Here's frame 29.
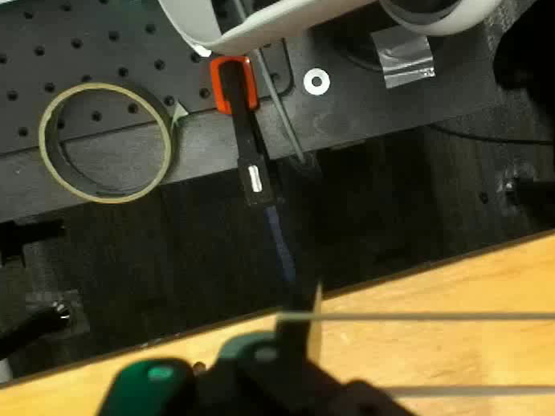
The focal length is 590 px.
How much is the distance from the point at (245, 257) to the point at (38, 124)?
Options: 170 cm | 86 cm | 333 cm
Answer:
86 cm
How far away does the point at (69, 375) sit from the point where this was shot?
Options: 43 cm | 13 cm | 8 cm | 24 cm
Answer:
43 cm
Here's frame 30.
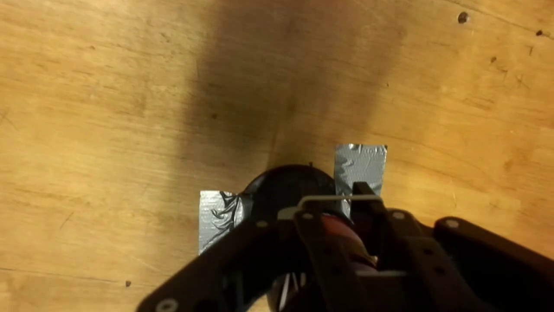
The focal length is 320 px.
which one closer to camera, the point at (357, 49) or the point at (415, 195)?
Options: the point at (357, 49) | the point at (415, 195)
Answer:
the point at (357, 49)
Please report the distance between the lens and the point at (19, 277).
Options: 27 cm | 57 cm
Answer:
27 cm
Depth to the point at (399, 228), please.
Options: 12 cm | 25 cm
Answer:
12 cm
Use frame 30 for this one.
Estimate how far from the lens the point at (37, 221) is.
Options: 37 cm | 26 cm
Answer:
26 cm
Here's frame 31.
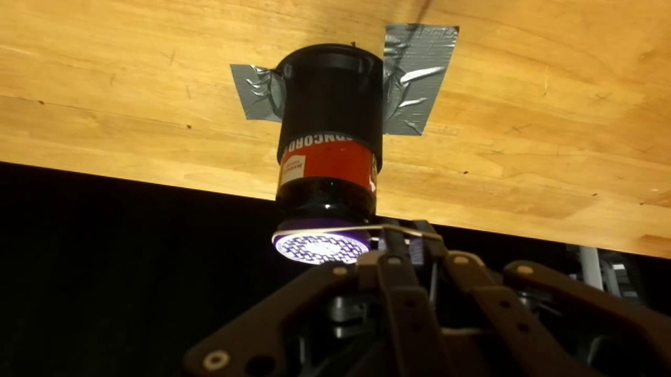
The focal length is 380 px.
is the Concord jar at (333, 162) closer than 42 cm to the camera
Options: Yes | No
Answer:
Yes
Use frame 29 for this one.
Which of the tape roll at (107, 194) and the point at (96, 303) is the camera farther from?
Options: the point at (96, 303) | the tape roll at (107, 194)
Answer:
the point at (96, 303)
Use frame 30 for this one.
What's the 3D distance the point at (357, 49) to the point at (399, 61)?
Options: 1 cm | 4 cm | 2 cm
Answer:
4 cm
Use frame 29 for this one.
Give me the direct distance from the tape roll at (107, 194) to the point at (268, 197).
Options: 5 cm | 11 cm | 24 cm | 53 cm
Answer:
11 cm
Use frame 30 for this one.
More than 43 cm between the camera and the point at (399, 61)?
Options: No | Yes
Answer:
No
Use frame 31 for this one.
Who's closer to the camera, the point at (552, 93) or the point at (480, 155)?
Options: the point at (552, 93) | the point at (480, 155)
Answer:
the point at (552, 93)
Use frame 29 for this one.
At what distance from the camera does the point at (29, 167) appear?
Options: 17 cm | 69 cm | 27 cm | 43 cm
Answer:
43 cm
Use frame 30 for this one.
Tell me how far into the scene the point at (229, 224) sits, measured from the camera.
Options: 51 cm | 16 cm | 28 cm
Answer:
28 cm
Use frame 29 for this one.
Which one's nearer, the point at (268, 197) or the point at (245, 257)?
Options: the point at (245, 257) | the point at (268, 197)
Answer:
the point at (268, 197)
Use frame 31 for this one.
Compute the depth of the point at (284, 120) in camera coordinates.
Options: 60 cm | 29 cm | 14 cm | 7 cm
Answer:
29 cm
